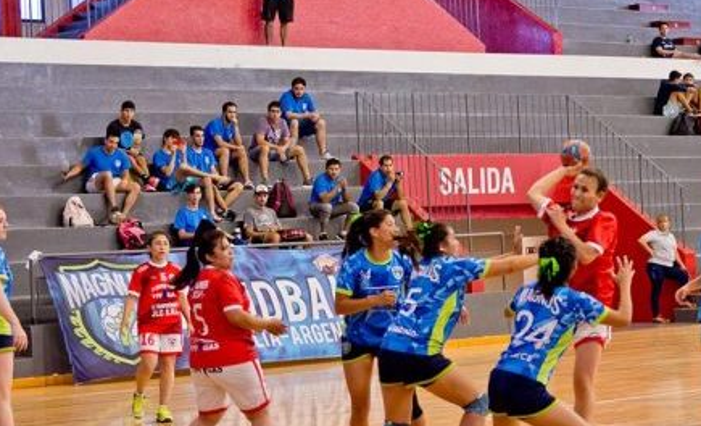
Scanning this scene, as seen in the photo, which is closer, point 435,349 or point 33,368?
point 435,349

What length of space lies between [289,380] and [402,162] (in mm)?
8139

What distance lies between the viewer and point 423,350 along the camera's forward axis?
9696 mm

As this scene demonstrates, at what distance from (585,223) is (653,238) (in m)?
16.5

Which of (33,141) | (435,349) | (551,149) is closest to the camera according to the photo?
(435,349)

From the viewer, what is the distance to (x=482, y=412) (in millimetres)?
9905

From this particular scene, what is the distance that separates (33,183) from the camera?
2418 centimetres

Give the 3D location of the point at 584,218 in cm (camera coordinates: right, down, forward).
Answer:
(157, 4, 1094)

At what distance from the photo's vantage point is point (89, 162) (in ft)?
79.3

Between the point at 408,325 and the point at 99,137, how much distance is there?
16.1 m

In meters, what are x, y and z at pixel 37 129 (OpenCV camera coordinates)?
(-4.84, -1.28, 25.36)

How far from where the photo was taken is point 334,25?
31.2 meters

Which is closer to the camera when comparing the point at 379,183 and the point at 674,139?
the point at 379,183

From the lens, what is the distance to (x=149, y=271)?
1553cm

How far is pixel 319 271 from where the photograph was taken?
22.8 meters

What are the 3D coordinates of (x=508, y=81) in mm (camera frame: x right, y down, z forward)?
(3057, -2542, 31583)

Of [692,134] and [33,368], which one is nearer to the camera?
[33,368]

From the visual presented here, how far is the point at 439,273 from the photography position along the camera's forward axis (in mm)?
9708

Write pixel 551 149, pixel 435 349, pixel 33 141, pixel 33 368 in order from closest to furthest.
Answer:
pixel 435 349, pixel 33 368, pixel 33 141, pixel 551 149

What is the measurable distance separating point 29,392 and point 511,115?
13.5 m

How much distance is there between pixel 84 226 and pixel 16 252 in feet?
3.74

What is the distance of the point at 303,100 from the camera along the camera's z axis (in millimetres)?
27305

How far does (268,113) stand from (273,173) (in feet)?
3.24
